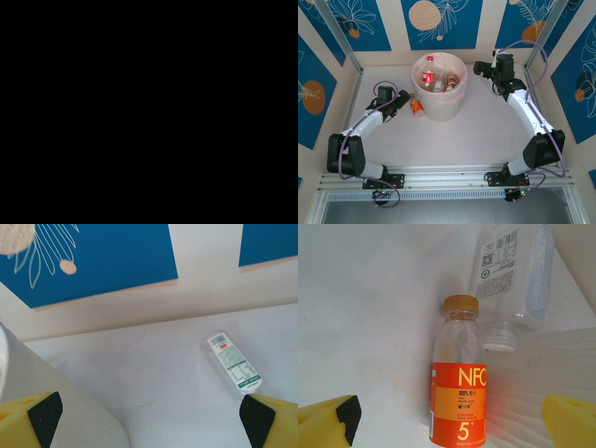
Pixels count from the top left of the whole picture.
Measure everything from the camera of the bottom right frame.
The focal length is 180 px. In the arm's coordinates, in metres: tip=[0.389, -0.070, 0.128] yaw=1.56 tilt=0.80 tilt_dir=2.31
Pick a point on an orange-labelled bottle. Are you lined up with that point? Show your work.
Orange-labelled bottle: at (458, 403)
Spot straight below the gripper: (385, 377)
Error right in the image ≈ 0.049 m
Error up in the image ≈ -0.021 m
Image right, in the arm's axes = (cos(yaw), sin(yaw)) = (cos(1.56), sin(1.56)) = (0.011, 1.000)
Image up, in the arm's axes = (-sin(yaw), cos(yaw)) = (-1.000, 0.011)
Move = error right * image right + error up * image up = 0.049 * (0.011, 1.000) + (-0.021) * (-1.000, 0.011) = (0.022, 0.049) m
Goal = tip + move = (0.389, -0.070) + (0.022, 0.049) = (0.411, -0.021) m
Length of the move = sqrt(0.022^2 + 0.049^2) = 0.054 m
Lined up (within 0.02 m)? 0.054 >= 0.02, so no
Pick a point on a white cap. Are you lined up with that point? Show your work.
White cap: at (500, 342)
Spot straight below the gripper: (385, 377)
Error right in the image ≈ 0.113 m
Error up in the image ≈ 0.033 m
Image right, in the arm's axes = (cos(yaw), sin(yaw)) = (cos(1.56), sin(1.56)) = (0.011, 1.000)
Image up, in the arm's axes = (-sin(yaw), cos(yaw)) = (-1.000, 0.011)
Move = error right * image right + error up * image up = 0.113 * (0.011, 1.000) + 0.033 * (-1.000, 0.011) = (-0.032, 0.113) m
Goal = tip + move = (0.389, -0.070) + (-0.032, 0.113) = (0.357, 0.043) m
Length of the move = sqrt((-0.032)^2 + 0.113^2) = 0.117 m
Lined up (within 0.02 m)? 0.117 >= 0.02, so no
